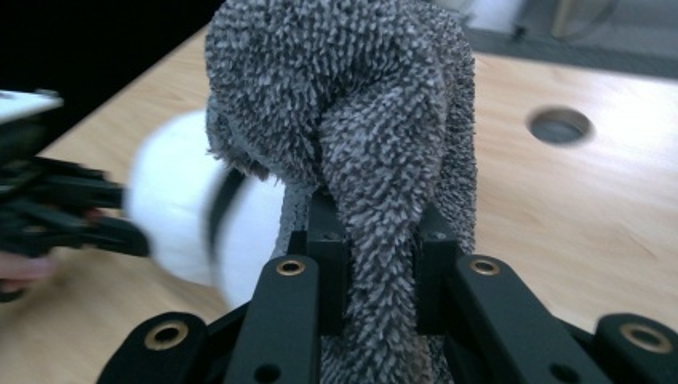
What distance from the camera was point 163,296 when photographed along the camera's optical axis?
0.286m

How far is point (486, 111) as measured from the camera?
1.094ft

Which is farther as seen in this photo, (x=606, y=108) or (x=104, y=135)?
(x=104, y=135)

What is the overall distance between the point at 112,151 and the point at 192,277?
0.283m

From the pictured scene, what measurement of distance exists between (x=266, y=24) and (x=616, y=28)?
5.827 ft

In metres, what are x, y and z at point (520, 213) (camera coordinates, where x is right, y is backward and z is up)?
(0.140, -0.263, -0.016)

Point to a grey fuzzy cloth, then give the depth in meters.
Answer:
[376,144], 0.079 meters

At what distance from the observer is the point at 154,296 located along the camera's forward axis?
28.8cm

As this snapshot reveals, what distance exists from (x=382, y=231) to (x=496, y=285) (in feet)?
0.084

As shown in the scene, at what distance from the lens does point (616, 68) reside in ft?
4.010

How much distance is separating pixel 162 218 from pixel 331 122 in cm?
18.4

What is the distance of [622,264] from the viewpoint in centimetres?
22.6

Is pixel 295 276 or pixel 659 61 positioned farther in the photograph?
pixel 659 61

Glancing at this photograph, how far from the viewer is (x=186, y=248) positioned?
0.222 m

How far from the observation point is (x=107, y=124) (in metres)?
0.472

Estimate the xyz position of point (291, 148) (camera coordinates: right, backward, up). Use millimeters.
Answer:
(-11, -87, 11)

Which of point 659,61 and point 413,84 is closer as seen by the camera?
point 413,84

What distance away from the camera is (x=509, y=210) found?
266 mm
